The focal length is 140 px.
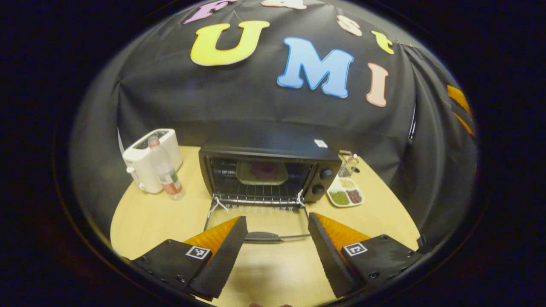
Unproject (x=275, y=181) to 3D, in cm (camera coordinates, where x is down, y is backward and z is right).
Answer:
(8.3, -38.7, 0.8)

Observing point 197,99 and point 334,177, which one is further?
point 197,99

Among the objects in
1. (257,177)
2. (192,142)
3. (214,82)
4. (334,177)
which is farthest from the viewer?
(192,142)

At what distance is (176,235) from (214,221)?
0.124 meters

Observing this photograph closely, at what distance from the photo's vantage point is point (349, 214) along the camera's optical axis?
0.359 metres

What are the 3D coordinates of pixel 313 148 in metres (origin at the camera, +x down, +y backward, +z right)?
(-0.024, -0.355, 0.109)

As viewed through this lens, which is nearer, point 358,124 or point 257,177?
point 257,177

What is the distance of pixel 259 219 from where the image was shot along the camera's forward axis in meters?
0.330

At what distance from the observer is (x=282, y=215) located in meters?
0.350

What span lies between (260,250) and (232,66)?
0.705 m

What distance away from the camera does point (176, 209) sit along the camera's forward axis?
0.299m

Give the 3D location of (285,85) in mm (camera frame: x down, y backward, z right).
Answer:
(-339, -509, 52)

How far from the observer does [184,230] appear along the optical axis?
9.70 inches

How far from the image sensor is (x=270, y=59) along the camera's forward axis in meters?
0.434

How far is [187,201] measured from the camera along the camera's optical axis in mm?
338

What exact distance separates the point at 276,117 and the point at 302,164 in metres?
0.325

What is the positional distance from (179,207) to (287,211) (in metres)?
0.326

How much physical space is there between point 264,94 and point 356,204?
0.607 meters

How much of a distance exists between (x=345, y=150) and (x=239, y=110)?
635 mm

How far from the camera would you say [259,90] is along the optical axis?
1.676 ft

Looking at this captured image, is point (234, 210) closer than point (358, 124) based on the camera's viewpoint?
Yes

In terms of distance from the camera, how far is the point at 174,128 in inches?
21.23

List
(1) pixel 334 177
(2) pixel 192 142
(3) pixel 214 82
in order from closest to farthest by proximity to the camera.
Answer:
(1) pixel 334 177, (3) pixel 214 82, (2) pixel 192 142
